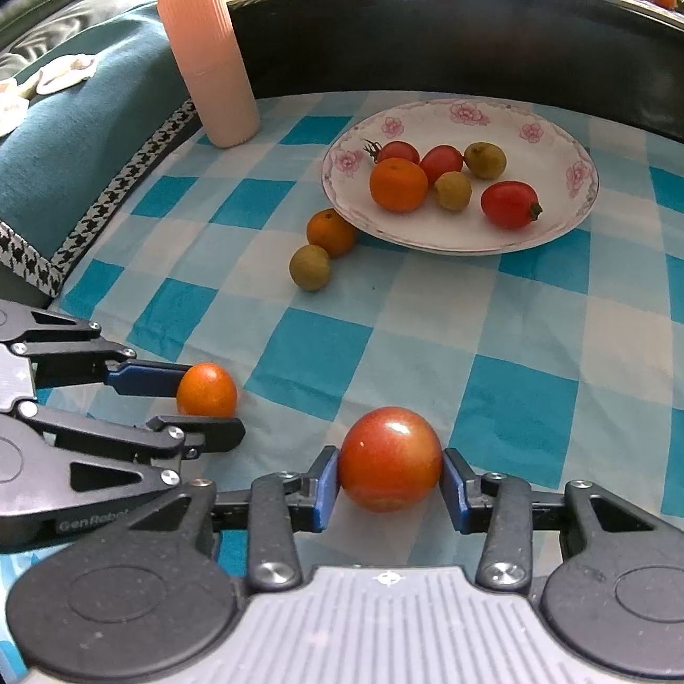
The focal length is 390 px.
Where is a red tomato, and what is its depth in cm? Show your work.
Position in the image: (390, 455)
Opposite edges: (385, 407), (393, 510)
Apparent size = √((393 - 385)² + (510 - 407)²) = 103 px
Actual size ≈ 3.6 cm
Distance = focal length × actual size / apparent size = 390 × 3.6 / 103 = 13.6 cm
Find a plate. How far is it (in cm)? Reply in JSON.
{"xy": [545, 158], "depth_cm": 24.3}
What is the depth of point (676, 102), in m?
0.220
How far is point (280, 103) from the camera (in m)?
0.364
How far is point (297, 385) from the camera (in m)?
0.201
